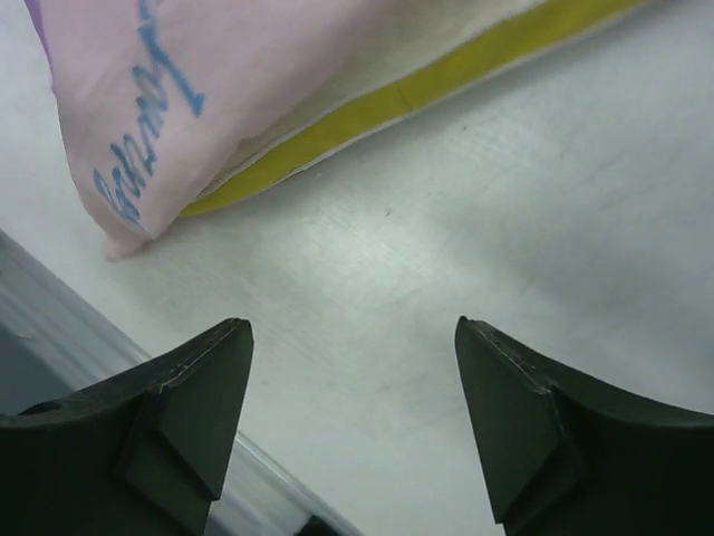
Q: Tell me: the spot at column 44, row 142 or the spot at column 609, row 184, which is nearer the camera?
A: The spot at column 609, row 184
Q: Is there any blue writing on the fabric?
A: Yes, there is blue cursive-style lettering on the fabric.
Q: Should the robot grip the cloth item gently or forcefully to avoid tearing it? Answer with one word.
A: Gently
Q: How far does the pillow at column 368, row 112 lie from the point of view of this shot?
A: 21.3 centimeters
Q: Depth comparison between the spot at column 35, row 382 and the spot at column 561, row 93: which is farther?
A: The spot at column 35, row 382
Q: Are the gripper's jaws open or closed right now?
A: They are open.
